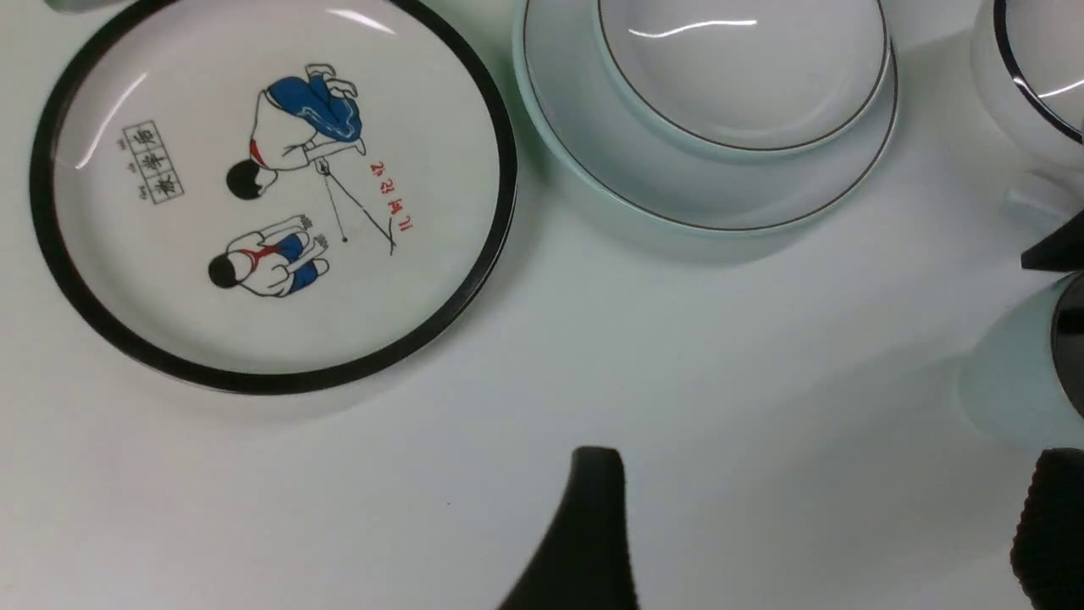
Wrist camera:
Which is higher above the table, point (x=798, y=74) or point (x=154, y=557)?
Point (x=798, y=74) is higher.
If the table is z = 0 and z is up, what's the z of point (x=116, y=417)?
It's 0 mm up.
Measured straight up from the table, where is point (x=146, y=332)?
Its height is 18 mm.
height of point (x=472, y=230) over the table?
It's 15 mm up.
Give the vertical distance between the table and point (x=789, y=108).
Its height is 19 mm.
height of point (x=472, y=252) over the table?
It's 17 mm up.
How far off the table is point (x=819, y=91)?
It's 28 mm up.
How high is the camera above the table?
It's 317 mm up.
